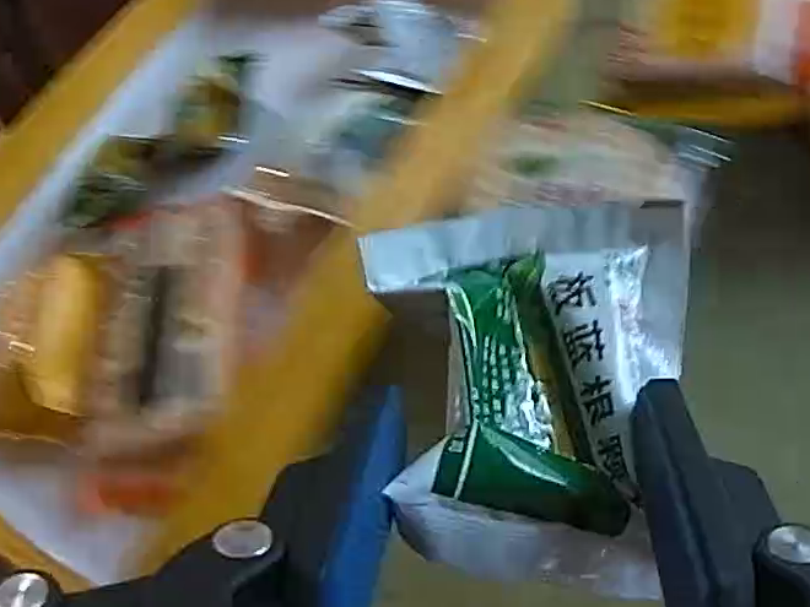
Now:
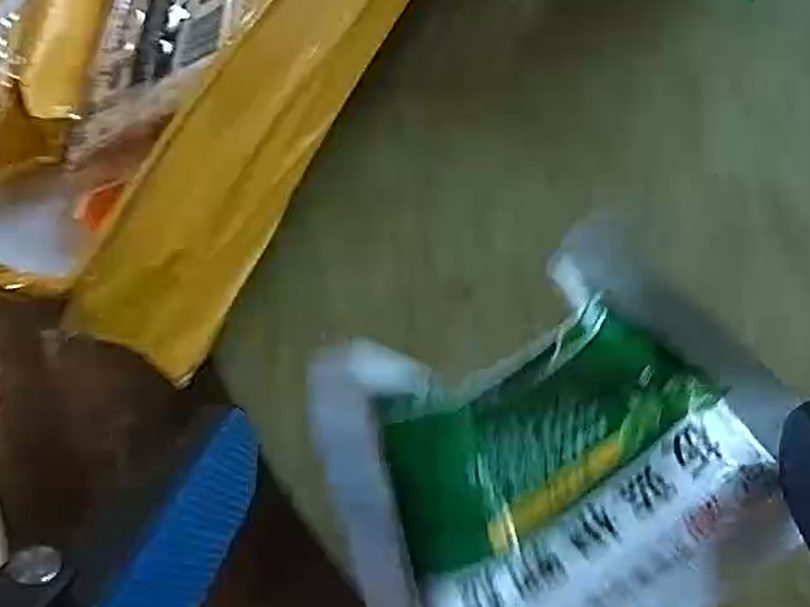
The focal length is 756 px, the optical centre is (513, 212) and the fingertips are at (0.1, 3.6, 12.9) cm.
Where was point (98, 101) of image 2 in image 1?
[100, 409]
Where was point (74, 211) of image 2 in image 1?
[79, 489]
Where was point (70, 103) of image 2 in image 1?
[74, 402]
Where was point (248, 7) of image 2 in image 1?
[229, 362]
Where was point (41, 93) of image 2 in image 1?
[47, 384]
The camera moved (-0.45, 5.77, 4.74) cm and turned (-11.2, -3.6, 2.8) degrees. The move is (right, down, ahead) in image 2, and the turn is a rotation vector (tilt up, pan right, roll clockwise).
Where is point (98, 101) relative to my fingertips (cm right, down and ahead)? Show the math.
In image 1: (100, 409)
Lens distortion: too large to triangulate
Estimated depth: about 18.4 cm
Right of the camera: about -11.4 cm
Down from the camera: about -3.1 cm
Offset = (right, down, depth) - fingertips = (-11.4, -3.1, 18.4) - (0.1, 3.6, 12.9) = (-11.5, -6.7, 5.5) cm
Would the fingertips close on that exact spot? no
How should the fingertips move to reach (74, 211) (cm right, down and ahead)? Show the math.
In image 1: (79, 489)
Lens distortion: too large to triangulate
Estimated depth: about 19.1 cm
Right of the camera: about -12.6 cm
Down from the camera: about 0.0 cm
Offset = (right, down, depth) - fingertips = (-12.6, 0.0, 19.1) - (0.1, 3.6, 12.9) = (-12.7, -3.6, 6.2) cm
Would the fingertips close on that exact spot? no
